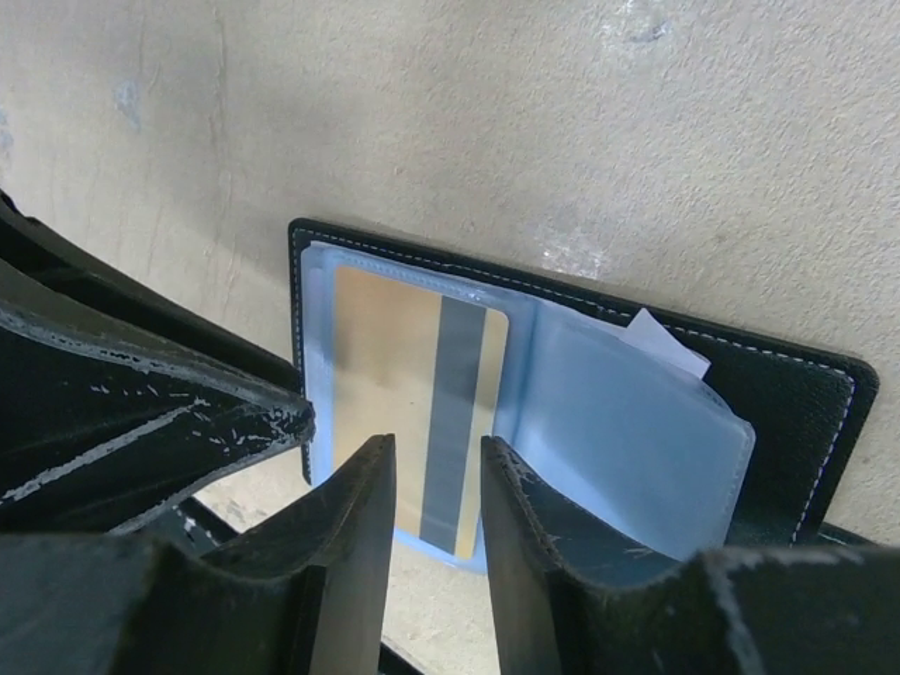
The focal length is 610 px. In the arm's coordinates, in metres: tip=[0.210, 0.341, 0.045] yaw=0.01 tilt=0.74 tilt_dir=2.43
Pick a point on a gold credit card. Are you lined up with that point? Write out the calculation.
Gold credit card: at (416, 338)
Where the gripper would land if it went straight down: (484, 417)
Offset right in the picture ~ -0.021 m
Offset up in the picture ~ 0.019 m
Picture right, in the arm's axes = (cos(yaw), sin(yaw)) = (cos(0.01), sin(0.01)) = (1.000, 0.010)
Picture up, in the arm's axes = (-sin(yaw), cos(yaw)) = (-0.010, 1.000)
Move = offset right * picture right + offset up * picture up = -0.021 * (1.000, 0.010) + 0.019 * (-0.010, 1.000) = (-0.021, 0.019) m
New position = tip + move = (0.210, 0.341) + (-0.021, 0.019) = (0.189, 0.360) m
Length of the move = sqrt((-0.021)**2 + 0.019**2) = 0.028 m
Lined up (within 0.02 m)? 0.028 >= 0.02, so no
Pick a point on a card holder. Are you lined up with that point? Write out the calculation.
Card holder: at (793, 387)
Where the gripper would land if it went straight down: (484, 417)
Offset right in the picture ~ 0.070 m
Offset up in the picture ~ 0.024 m
Picture right, in the arm's axes = (cos(yaw), sin(yaw)) = (cos(0.01), sin(0.01)) = (1.000, 0.010)
Picture up, in the arm's axes = (-sin(yaw), cos(yaw)) = (-0.010, 1.000)
Move = offset right * picture right + offset up * picture up = 0.070 * (1.000, 0.010) + 0.024 * (-0.010, 1.000) = (0.070, 0.025) m
New position = tip + move = (0.210, 0.341) + (0.070, 0.025) = (0.280, 0.366) m
Length of the move = sqrt(0.070**2 + 0.025**2) = 0.074 m
Lined up (within 0.02 m)? 0.074 >= 0.02, so no
